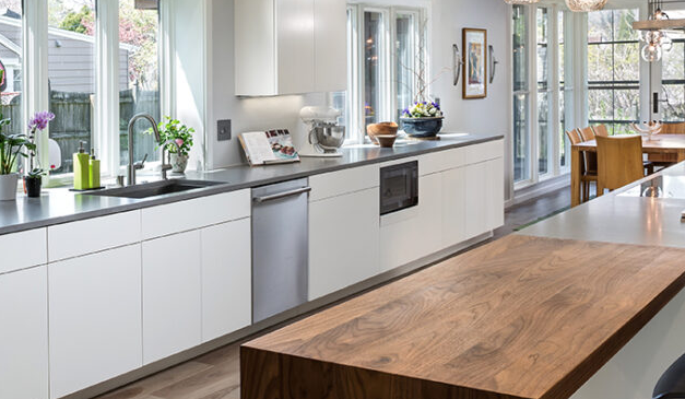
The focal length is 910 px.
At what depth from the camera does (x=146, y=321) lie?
4.23 metres

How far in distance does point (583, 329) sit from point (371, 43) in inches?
225

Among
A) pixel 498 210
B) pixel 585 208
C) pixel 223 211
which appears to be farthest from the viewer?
pixel 498 210

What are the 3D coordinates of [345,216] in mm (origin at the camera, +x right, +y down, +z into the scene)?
(18, 110, 5812)

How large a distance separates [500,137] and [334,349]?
6.39 m

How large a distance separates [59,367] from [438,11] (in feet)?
17.9

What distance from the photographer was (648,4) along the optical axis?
11.1 metres

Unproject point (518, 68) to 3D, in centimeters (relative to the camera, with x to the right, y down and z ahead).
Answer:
(193, -145, 1022)

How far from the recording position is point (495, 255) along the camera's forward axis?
110 inches

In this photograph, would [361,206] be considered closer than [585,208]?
No

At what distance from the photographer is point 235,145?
5.75 meters

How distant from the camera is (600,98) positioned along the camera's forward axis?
11913 millimetres

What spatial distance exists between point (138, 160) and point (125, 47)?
66cm

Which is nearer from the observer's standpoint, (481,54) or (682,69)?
(481,54)

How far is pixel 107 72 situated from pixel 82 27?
0.95ft

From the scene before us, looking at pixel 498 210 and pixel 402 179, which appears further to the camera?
pixel 498 210

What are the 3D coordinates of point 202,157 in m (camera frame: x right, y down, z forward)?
(-0.85, -0.25, 5.49)

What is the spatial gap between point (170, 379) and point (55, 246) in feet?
3.27

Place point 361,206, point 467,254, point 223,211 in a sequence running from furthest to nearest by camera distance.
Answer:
point 361,206, point 223,211, point 467,254

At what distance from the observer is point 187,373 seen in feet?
14.6

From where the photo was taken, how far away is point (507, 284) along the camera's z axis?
2.41 m

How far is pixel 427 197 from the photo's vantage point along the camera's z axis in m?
6.84

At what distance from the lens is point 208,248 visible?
4.62m
